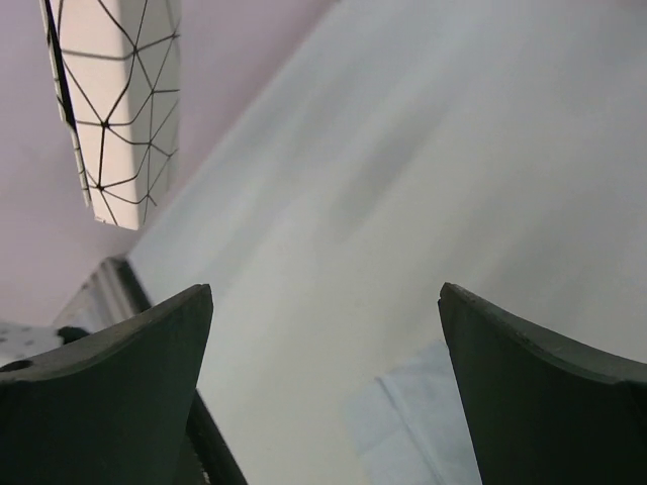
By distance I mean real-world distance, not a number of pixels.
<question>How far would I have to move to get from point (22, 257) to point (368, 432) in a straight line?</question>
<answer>0.690 m</answer>
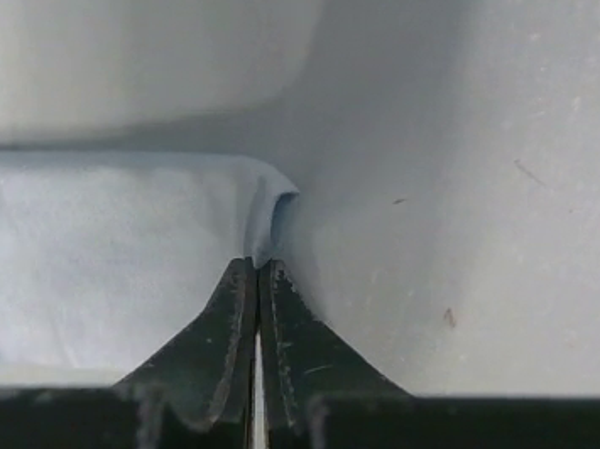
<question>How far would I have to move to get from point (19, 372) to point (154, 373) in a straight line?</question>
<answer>0.141 m</answer>
